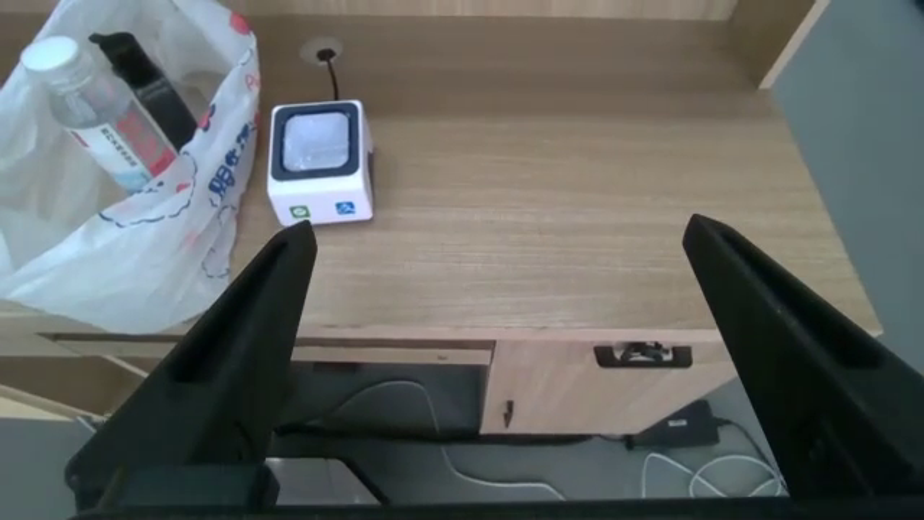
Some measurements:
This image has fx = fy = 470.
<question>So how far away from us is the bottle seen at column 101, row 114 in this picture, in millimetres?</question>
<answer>roughly 358 millimetres</answer>
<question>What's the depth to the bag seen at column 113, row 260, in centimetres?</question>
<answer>roughly 36.4 centimetres</answer>
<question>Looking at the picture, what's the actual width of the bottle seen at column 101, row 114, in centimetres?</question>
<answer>roughly 5.6 centimetres</answer>
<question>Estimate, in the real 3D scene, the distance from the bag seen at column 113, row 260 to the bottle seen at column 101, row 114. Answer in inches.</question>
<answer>roughly 4.4 inches</answer>
